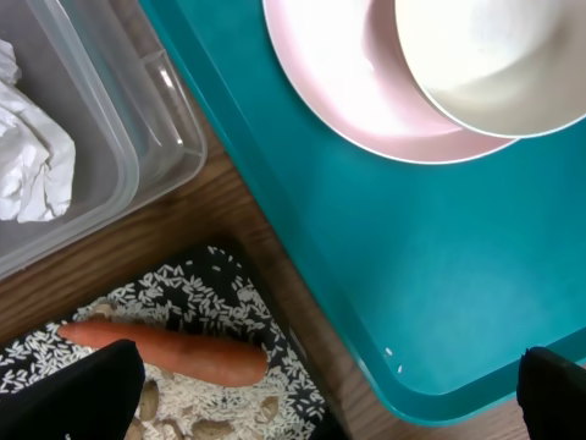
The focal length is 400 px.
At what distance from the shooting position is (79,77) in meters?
0.235

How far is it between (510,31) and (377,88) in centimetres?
8.1

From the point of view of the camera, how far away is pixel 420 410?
27.3 centimetres

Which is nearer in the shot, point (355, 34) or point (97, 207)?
point (355, 34)

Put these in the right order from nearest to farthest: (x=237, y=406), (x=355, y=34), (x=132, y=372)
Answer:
1. (x=132, y=372)
2. (x=355, y=34)
3. (x=237, y=406)

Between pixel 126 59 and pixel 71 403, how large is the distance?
205mm

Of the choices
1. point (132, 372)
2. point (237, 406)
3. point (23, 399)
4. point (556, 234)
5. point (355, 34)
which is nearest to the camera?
point (23, 399)

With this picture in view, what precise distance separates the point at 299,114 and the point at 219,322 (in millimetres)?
147

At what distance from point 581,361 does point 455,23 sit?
0.771 ft

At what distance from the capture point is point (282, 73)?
0.763 ft

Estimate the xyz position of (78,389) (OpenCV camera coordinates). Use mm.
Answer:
(-39, 31, 76)

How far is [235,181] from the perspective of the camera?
0.253m

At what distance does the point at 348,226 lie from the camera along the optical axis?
25.3cm

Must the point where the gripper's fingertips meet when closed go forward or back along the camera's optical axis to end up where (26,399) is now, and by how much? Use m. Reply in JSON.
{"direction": "back", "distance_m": 0.026}

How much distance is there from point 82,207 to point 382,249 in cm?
18.9

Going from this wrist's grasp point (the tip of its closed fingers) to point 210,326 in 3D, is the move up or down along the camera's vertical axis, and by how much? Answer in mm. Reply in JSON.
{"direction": "down", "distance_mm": 38}

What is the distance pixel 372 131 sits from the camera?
227mm

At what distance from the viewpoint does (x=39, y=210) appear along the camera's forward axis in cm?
22.6

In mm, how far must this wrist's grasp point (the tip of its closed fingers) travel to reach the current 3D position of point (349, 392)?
216

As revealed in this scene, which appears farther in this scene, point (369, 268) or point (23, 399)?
point (369, 268)

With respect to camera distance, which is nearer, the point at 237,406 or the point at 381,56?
the point at 381,56

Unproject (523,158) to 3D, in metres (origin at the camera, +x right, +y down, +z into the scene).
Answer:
(0.144, -0.039, 0.234)

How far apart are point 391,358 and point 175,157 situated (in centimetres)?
19.6

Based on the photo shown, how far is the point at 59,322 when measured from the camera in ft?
0.916

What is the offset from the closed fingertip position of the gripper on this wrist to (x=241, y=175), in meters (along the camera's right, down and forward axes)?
(-0.038, -0.060, 0.140)

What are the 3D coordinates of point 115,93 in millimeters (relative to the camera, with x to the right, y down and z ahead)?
(-100, -72, 235)

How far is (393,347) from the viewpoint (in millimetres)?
272
